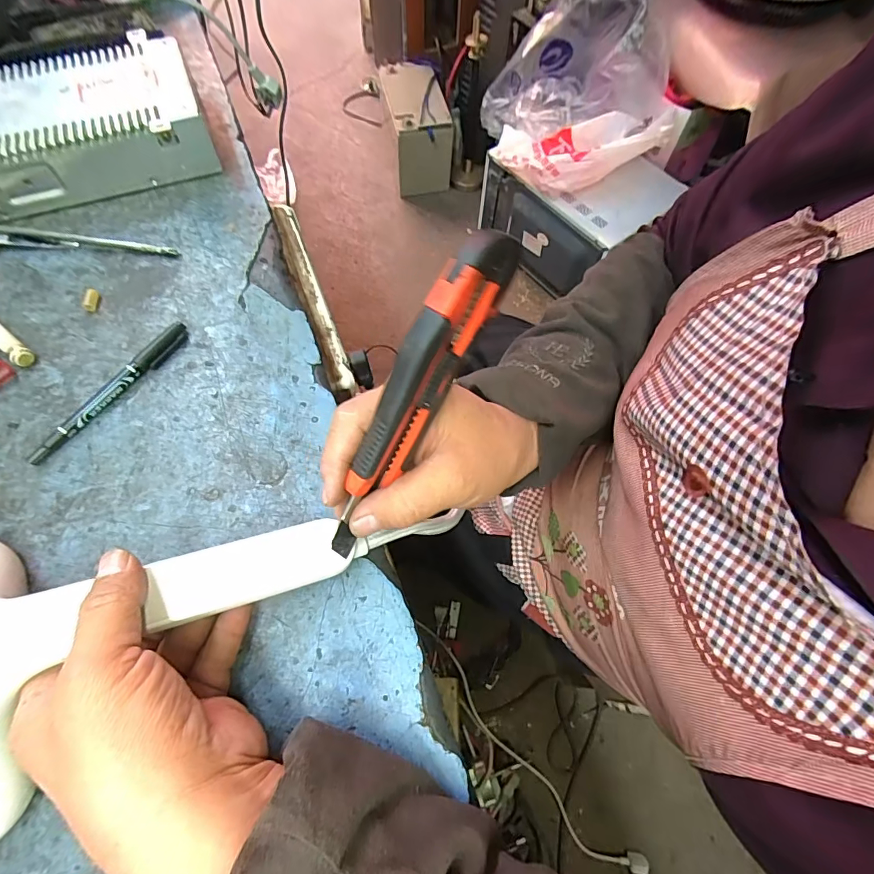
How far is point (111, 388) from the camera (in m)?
0.320
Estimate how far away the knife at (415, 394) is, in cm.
22.7
